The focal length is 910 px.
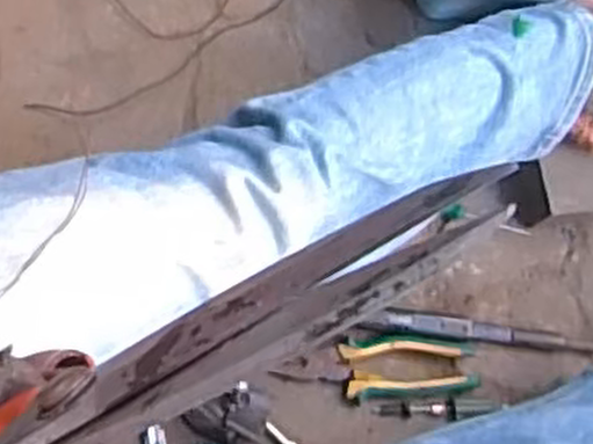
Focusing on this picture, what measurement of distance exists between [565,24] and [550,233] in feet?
0.731

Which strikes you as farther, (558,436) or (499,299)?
(499,299)

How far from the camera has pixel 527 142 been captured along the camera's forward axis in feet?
2.643

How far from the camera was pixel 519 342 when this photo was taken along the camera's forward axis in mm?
871

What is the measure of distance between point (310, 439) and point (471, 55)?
14.13 inches

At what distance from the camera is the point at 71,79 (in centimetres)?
92.5

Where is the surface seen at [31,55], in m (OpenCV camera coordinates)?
(-0.278, -0.175, 0.923)

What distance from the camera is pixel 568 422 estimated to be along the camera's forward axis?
0.760 meters

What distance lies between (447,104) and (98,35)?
1.331 ft

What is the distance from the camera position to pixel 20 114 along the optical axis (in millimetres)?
902

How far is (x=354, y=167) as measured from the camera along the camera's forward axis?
2.164ft

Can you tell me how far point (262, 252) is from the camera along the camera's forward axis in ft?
1.898

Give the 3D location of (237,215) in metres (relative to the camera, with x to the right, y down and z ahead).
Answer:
(-0.038, -0.005, 0.581)

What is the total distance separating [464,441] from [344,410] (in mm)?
143

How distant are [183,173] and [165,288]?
0.080 m

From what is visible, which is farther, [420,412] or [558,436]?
[420,412]

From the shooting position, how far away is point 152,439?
31.93 inches

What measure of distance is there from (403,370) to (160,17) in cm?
43.3

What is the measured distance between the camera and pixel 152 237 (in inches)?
22.05

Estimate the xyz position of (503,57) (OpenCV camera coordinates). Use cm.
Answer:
(16.5, -13.3, 74.3)
